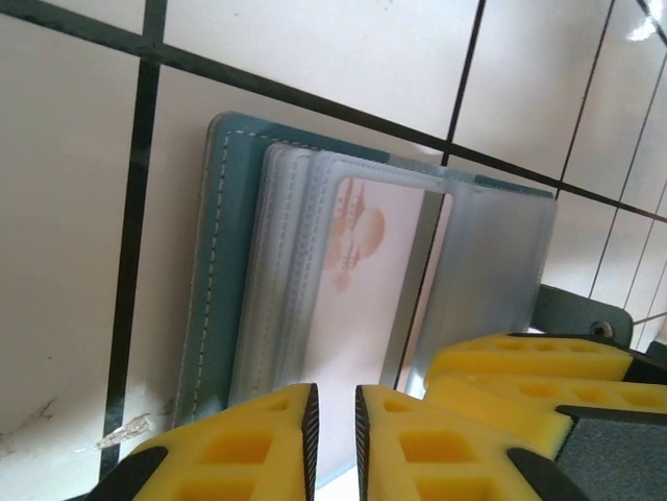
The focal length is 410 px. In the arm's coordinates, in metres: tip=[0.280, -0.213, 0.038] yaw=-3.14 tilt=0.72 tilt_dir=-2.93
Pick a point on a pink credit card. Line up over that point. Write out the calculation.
Pink credit card: at (365, 261)
Where the gripper would land: (305, 378)
Offset right in the picture ≈ 0.019 m
Offset up in the picture ≈ 0.026 m
Picture right, in the arm's axes = (cos(yaw), sin(yaw)) = (cos(-3.14), sin(-3.14)) = (-1.000, -0.002)
Picture up, in the arm's axes = (-sin(yaw), cos(yaw)) = (0.002, -1.000)
Move = offset right × picture right + offset up × picture up = 0.019 × (-1.000, -0.002) + 0.026 × (0.002, -1.000) = (-0.019, -0.026) m
New position = tip + move = (0.280, -0.213) + (-0.019, -0.026) = (0.261, -0.239) m
Distance to move = √((-0.019)² + (-0.026)²) = 0.032 m
Already lined up (within 0.02 m)? 0.032 ≥ 0.02, so no
